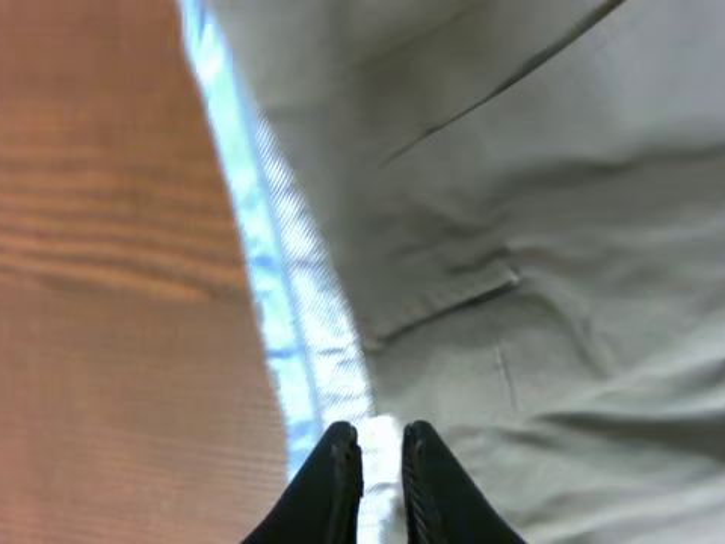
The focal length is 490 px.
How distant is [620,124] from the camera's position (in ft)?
0.613

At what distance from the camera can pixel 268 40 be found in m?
0.200

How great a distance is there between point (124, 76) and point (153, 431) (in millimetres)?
157

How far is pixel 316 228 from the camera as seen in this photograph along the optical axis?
20.6cm

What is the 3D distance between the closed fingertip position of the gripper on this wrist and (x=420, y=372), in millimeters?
116

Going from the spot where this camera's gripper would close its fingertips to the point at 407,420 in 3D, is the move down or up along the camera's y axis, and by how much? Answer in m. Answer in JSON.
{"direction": "down", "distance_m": 0.030}

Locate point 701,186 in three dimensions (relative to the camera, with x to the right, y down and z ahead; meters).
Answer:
(0.133, -0.034, 0.186)

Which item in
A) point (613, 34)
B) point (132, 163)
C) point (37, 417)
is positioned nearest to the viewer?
point (613, 34)

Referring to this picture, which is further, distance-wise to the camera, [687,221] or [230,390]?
[230,390]

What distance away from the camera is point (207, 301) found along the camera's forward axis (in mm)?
216

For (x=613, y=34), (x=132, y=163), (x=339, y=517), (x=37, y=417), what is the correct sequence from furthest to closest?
(x=37, y=417), (x=132, y=163), (x=613, y=34), (x=339, y=517)

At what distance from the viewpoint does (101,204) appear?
217mm

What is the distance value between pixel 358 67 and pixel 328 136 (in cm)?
3.0

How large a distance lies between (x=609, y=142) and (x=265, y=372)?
17.1 centimetres

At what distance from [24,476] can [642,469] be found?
28.3cm

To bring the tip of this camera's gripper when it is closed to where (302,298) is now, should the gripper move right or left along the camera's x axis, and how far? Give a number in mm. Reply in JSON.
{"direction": "left", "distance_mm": 28}

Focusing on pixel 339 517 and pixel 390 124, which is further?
pixel 390 124

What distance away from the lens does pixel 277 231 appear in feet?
0.684

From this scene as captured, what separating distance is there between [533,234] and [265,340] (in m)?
0.122

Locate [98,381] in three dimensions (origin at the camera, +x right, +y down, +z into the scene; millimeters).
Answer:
(-120, 50, 227)

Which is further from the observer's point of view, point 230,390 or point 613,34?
point 230,390

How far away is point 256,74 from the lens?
20.2 centimetres

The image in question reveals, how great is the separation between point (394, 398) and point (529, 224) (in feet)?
0.302

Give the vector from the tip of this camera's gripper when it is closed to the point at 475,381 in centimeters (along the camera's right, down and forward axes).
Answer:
(4.5, 1.2, 11.1)

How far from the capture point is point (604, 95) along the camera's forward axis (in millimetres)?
187

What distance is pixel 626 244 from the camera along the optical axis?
19.1 cm

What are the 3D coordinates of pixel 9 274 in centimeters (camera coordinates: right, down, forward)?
(-16.0, 0.1, 22.6)
